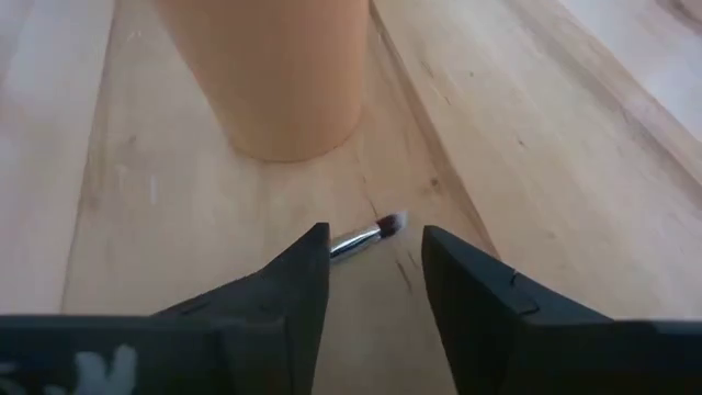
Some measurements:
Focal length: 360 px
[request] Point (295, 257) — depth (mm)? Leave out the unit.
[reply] 81
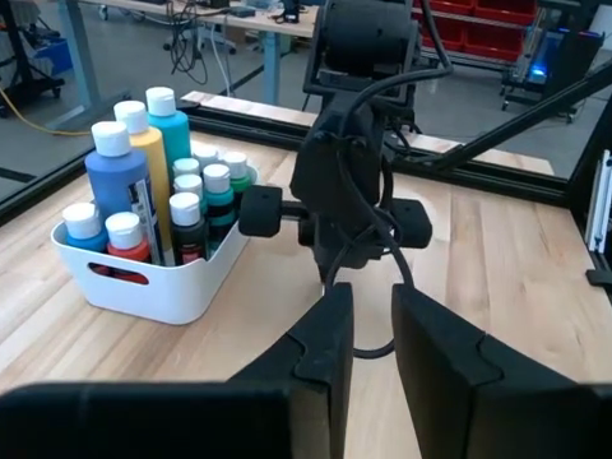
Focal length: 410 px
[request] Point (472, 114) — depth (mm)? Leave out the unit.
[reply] 3359
